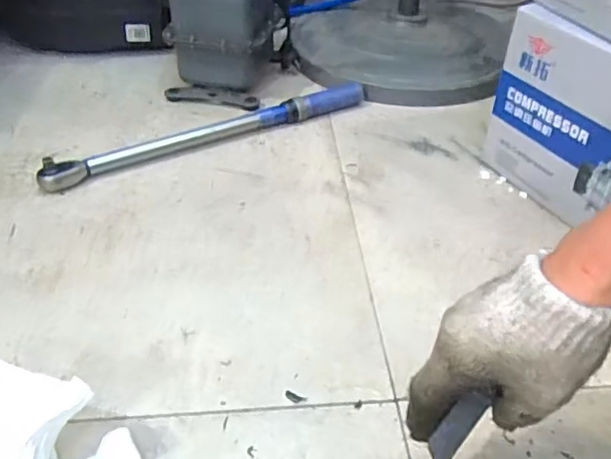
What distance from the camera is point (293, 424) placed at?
1.687 ft

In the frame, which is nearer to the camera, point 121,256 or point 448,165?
point 121,256

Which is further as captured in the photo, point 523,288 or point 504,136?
point 504,136

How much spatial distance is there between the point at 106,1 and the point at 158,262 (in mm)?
583

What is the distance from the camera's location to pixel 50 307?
0.61 m

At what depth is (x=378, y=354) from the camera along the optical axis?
0.58 m

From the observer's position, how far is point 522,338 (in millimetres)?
323

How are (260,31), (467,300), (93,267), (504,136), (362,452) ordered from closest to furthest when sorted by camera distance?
(467,300)
(362,452)
(93,267)
(504,136)
(260,31)

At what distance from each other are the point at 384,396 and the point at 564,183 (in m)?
0.37

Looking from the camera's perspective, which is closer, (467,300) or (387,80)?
(467,300)

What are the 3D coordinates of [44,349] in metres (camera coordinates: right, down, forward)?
(-0.252, 0.116, 0.567)

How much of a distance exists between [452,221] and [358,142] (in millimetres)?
212

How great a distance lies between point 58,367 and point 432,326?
369mm

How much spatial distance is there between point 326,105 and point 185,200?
0.30 m

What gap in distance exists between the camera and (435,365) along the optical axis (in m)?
0.36

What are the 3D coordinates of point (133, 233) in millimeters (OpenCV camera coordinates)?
(-205, 4, 702)

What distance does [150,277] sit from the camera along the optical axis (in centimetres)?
64.6

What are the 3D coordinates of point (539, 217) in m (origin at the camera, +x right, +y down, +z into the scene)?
(0.296, -0.015, 0.743)

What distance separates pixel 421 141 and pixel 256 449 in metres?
0.55

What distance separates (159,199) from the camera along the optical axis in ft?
2.47

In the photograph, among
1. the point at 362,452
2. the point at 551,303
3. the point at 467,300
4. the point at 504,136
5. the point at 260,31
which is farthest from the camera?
the point at 260,31

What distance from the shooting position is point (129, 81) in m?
1.01

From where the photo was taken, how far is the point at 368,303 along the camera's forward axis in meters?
0.63
